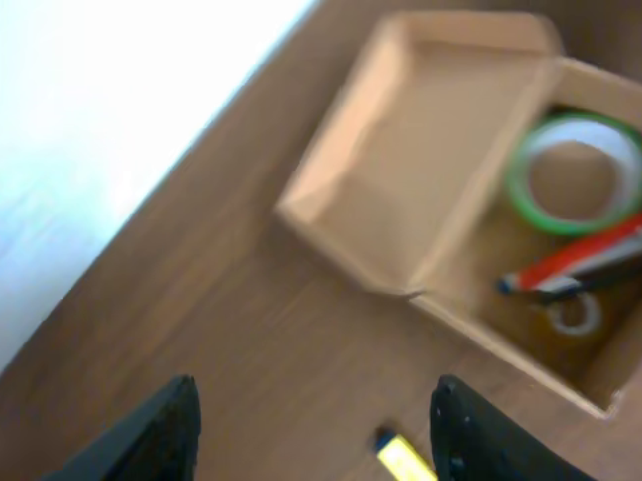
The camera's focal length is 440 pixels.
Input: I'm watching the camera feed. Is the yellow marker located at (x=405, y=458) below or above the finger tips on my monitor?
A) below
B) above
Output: A)
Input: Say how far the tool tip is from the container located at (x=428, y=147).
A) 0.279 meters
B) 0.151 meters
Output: A)
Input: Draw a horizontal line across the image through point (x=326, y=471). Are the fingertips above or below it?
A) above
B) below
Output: A)
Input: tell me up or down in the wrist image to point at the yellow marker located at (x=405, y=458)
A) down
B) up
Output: A)
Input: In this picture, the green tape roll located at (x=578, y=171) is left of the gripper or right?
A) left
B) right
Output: B)
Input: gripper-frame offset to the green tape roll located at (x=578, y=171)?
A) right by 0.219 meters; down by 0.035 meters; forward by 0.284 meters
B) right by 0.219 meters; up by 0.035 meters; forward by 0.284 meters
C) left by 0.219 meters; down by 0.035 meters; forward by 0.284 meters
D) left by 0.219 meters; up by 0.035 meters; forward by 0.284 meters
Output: A)
